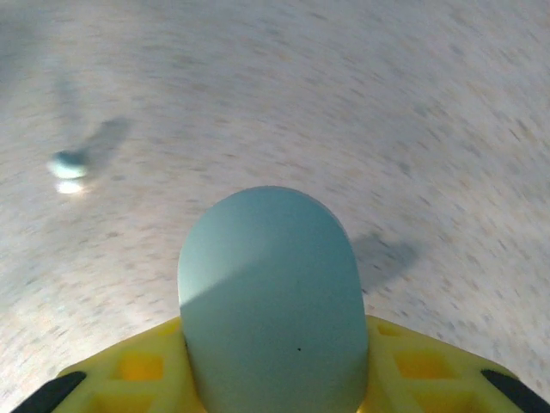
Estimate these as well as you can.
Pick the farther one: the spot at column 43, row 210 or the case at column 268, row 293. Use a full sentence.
Comparing the case at column 268, row 293 and the spot at column 43, row 210, the more distant object is the spot at column 43, row 210.
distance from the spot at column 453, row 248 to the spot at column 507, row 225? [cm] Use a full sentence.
From the spot at column 453, row 248 to the spot at column 507, row 225 it is 2.7 cm.
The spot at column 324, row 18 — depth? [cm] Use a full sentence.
The camera sees the spot at column 324, row 18 at a depth of 19.5 cm.
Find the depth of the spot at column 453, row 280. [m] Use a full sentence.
The range from the camera to the spot at column 453, row 280 is 0.166 m.
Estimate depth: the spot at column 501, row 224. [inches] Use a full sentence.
The camera is separated from the spot at column 501, row 224 by 6.4 in.
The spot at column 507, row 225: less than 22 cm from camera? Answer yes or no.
Yes
